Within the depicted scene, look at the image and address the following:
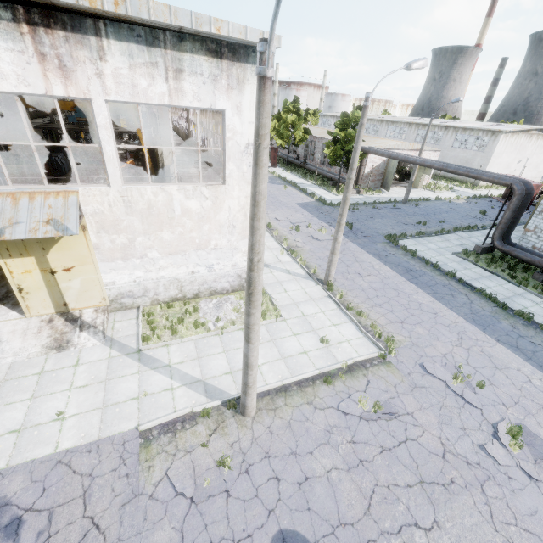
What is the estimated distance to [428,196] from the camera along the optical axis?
35156 millimetres

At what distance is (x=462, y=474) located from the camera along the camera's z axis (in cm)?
741

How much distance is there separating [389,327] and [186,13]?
13410 millimetres

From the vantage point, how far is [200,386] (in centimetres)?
912

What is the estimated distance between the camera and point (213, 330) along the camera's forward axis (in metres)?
11.4

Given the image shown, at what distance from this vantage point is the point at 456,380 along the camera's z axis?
9.84 metres

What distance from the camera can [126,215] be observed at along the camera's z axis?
10.2 meters

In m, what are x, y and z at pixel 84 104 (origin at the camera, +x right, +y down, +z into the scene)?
(-16.03, -14.29, 23.27)

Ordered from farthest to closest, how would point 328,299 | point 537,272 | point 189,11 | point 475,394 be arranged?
point 537,272, point 328,299, point 475,394, point 189,11

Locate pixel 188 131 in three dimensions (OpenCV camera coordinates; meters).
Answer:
(-7.72, -13.10, 25.33)

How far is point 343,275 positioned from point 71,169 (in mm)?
33723

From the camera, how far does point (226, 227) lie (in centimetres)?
1192

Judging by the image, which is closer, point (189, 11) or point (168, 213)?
point (189, 11)

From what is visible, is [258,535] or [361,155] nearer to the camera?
[258,535]

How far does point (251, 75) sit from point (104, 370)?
1141cm

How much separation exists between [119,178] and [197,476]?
9.49 metres

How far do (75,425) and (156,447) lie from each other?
252 centimetres

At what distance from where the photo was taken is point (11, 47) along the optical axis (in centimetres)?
710

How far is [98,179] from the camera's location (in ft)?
74.9

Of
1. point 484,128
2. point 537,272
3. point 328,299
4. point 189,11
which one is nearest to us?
point 189,11

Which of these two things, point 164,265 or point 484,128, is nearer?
point 164,265

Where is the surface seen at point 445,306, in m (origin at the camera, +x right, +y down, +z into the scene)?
(9.11, 1.84, 14.18)

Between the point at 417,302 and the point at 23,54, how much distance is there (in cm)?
1763
